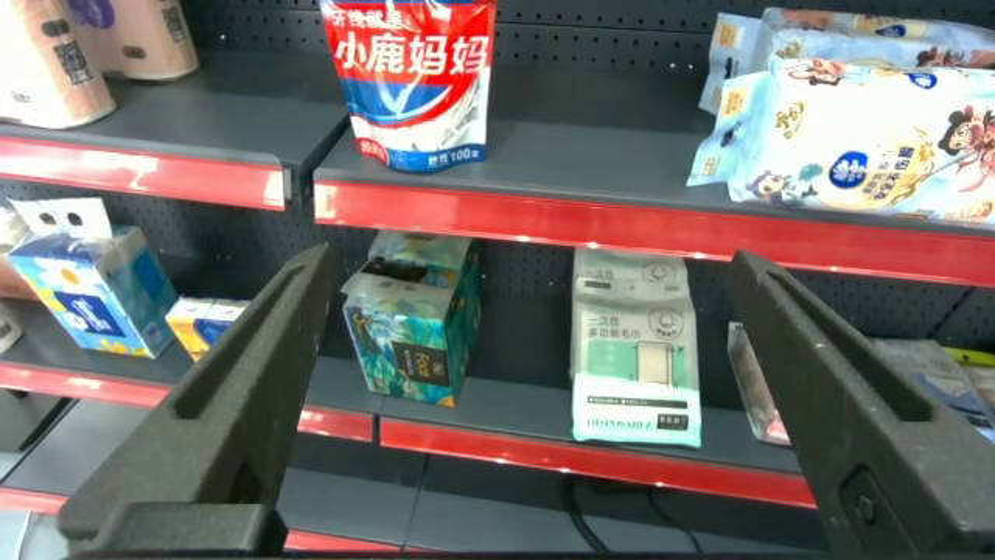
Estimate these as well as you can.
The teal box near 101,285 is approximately 0.20 metres in width.
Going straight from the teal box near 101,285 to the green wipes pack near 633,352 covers 0.71 metres.
